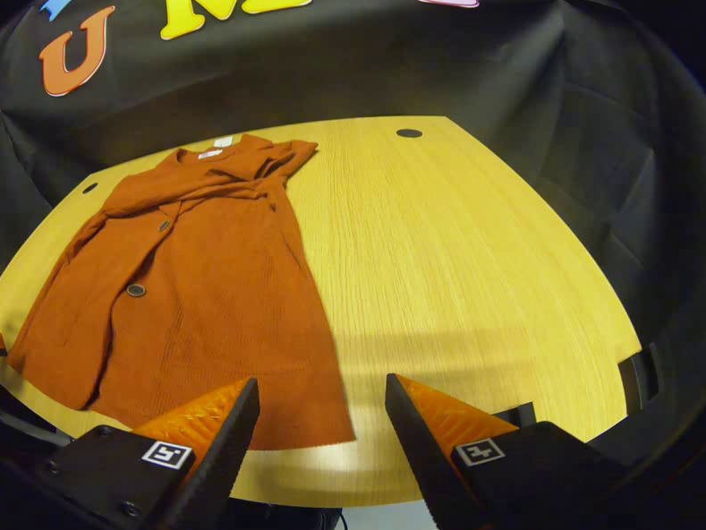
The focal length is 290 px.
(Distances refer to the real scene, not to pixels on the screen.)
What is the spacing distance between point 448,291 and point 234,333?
19.2 cm

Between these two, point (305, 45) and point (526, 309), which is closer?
point (526, 309)

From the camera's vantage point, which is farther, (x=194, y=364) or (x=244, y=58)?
(x=244, y=58)

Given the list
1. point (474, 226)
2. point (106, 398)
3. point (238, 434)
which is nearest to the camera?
point (238, 434)

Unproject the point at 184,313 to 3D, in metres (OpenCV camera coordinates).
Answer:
(-0.159, 0.055, 0.236)

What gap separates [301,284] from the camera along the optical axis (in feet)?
0.866

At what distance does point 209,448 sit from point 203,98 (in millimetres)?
765

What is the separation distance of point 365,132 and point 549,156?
1.932 ft

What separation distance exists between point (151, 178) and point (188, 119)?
0.263m

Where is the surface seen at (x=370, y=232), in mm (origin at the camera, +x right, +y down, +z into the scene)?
(20, -41, 314)

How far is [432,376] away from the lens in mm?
193

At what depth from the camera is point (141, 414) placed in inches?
6.04

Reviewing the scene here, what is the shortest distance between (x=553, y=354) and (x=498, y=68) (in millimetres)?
761

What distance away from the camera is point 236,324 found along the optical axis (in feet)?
0.758

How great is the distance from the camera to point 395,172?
1.355ft

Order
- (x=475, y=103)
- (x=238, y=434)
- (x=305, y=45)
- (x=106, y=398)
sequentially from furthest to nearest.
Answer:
1. (x=475, y=103)
2. (x=305, y=45)
3. (x=106, y=398)
4. (x=238, y=434)

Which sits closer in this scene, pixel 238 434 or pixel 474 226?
pixel 238 434

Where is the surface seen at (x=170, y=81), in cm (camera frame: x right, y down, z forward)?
(-43.1, -51.2, 45.1)

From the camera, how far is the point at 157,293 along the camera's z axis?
0.254 meters

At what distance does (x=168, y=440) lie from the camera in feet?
0.232

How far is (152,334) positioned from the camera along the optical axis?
0.214 m

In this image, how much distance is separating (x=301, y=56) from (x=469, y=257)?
1.972ft

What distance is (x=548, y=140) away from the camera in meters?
0.649
